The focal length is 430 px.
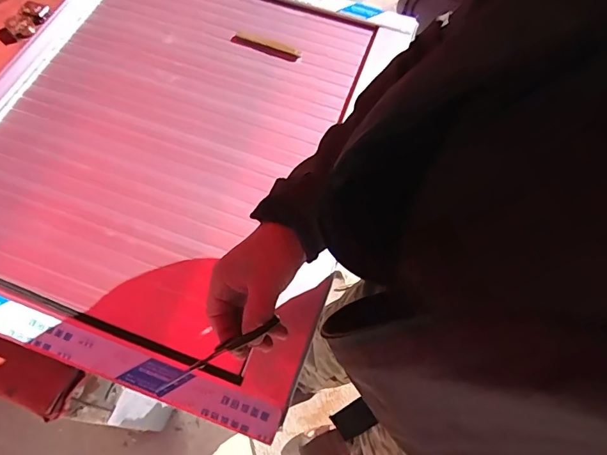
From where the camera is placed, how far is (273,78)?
786 millimetres

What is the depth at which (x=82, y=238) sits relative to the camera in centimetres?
62.4

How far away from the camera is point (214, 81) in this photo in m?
0.779

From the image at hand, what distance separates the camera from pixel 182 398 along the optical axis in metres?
0.527

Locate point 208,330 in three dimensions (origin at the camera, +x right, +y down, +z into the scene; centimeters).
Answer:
(-12.8, 13.7, 57.4)

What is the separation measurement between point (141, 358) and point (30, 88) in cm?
53.6

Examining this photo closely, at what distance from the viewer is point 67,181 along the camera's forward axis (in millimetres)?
667

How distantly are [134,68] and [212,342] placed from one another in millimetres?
528

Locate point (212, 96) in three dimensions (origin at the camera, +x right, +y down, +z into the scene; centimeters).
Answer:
(-16.4, -23.5, 76.6)

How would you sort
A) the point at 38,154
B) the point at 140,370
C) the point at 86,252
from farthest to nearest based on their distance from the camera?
1. the point at 38,154
2. the point at 86,252
3. the point at 140,370

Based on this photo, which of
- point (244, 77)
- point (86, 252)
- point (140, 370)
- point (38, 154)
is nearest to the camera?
point (140, 370)

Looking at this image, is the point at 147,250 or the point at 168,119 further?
the point at 168,119

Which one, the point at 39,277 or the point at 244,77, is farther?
the point at 244,77

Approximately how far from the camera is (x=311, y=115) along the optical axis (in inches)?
29.63

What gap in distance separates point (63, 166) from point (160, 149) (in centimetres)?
15.4

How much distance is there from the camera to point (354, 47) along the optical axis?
0.814m

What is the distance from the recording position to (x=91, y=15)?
838 millimetres

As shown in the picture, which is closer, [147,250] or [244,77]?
[147,250]

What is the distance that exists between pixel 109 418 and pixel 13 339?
1.262 feet

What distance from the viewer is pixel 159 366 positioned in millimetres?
541

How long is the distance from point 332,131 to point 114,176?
418mm

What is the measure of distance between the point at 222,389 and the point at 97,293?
0.720ft

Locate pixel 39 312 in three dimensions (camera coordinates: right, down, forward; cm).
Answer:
(-34.7, 11.2, 55.5)
